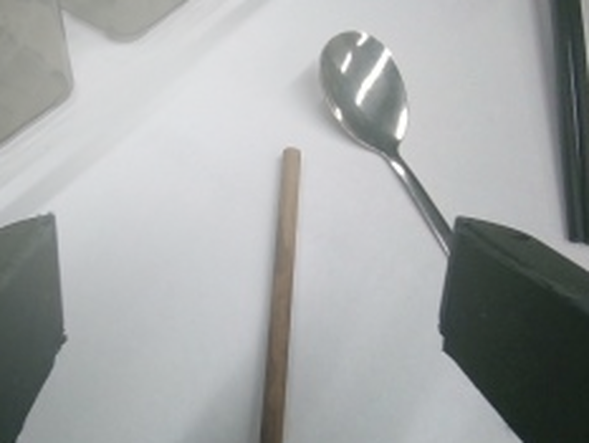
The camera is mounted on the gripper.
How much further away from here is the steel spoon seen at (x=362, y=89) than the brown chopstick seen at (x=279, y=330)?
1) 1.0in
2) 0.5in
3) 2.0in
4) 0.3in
3) 2.0in
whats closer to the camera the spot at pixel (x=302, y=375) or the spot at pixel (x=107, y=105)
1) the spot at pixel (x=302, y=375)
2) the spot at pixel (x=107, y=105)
1) the spot at pixel (x=302, y=375)
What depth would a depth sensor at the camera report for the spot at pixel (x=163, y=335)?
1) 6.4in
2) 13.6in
1) 6.4in
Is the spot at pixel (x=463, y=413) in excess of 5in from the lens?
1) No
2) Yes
2) Yes
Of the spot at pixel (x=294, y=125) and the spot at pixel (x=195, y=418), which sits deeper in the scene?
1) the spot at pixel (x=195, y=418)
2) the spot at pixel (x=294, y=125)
2) the spot at pixel (x=294, y=125)
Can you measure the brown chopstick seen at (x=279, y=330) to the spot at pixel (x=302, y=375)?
0.6in
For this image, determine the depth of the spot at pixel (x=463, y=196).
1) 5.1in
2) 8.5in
2) 8.5in
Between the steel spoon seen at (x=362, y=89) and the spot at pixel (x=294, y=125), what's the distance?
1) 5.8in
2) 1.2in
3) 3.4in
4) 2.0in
2) 1.2in
